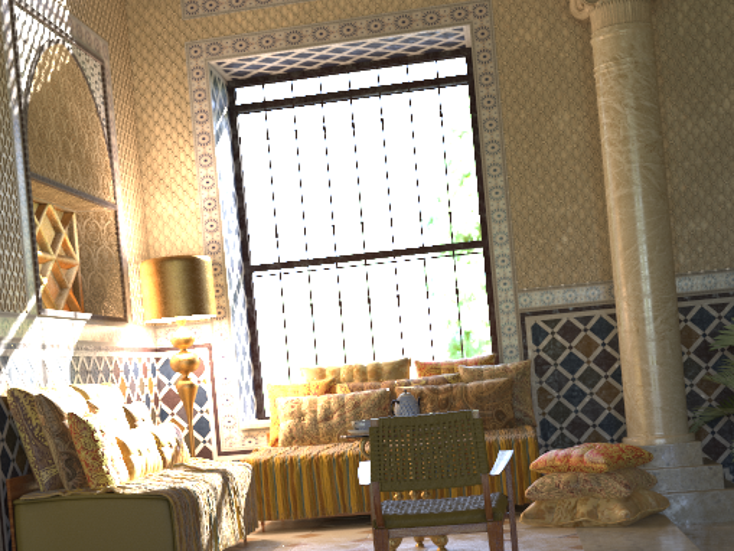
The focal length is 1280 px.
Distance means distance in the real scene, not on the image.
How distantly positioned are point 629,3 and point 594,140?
4.85 ft

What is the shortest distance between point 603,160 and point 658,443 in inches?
110

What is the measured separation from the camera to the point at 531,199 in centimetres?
1350

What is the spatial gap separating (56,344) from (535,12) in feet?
20.3

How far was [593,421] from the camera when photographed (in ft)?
43.6

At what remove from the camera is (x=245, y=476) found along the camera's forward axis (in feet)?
37.4

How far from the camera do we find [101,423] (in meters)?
9.54

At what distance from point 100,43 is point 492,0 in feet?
13.3

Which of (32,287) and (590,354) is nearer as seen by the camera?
(32,287)

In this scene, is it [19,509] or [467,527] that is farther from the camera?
[19,509]

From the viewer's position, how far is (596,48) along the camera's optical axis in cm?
1277

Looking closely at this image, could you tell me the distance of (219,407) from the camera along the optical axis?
1371cm

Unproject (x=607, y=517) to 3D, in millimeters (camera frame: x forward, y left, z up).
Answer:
(10707, -2003, -2017)

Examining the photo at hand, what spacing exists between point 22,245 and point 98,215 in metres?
2.49

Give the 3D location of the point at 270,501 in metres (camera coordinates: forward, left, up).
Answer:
(12.24, 0.93, -2.19)

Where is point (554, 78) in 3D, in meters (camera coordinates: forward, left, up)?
(13.56, -1.91, 2.00)

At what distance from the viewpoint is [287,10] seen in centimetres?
1390

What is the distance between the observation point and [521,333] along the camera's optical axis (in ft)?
44.0

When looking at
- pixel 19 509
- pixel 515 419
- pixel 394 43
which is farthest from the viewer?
pixel 394 43

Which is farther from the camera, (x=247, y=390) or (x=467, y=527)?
(x=247, y=390)

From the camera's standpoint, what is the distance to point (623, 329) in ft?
41.1

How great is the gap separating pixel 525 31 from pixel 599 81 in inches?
48.5

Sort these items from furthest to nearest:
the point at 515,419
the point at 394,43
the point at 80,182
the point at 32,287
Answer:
the point at 394,43, the point at 515,419, the point at 80,182, the point at 32,287
